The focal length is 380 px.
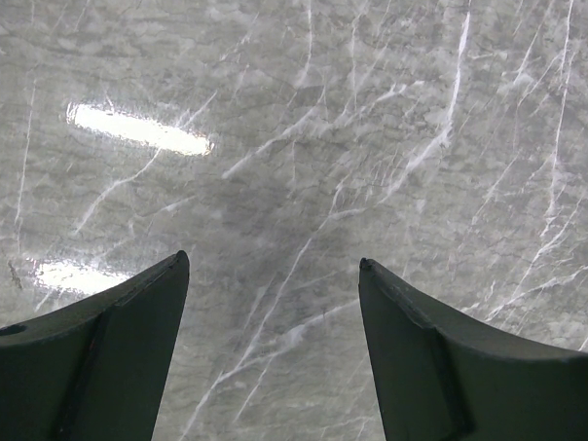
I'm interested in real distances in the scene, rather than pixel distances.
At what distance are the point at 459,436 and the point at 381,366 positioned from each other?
0.05 m

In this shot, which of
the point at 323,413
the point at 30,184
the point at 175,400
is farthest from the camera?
the point at 323,413

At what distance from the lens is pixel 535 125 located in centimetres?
32.3

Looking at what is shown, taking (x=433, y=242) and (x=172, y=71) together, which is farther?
(x=433, y=242)

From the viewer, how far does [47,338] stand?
0.221ft

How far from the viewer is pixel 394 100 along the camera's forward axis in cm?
28.8

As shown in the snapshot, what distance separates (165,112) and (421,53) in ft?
0.64

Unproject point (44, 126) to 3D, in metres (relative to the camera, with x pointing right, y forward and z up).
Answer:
(-0.155, 0.232, 0.059)

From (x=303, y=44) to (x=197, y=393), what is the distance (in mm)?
263

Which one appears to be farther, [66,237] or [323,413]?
[323,413]

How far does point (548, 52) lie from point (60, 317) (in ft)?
1.27

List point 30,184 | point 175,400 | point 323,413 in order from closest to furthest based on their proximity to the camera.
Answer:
point 30,184, point 175,400, point 323,413

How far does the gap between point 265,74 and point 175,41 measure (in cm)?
6.2

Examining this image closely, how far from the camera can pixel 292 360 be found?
11.59 inches

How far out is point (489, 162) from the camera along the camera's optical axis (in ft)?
1.04

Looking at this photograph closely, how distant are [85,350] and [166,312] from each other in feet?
0.16

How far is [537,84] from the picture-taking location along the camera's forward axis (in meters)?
0.32

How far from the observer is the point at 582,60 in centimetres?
32.7

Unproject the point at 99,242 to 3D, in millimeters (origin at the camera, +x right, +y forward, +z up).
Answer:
(-128, 248, -15)

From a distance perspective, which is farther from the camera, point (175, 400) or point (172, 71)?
point (175, 400)

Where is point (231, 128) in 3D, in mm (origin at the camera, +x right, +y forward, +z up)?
(-43, 260, 63)

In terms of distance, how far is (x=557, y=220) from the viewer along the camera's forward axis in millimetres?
342

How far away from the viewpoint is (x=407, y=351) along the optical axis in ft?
0.30
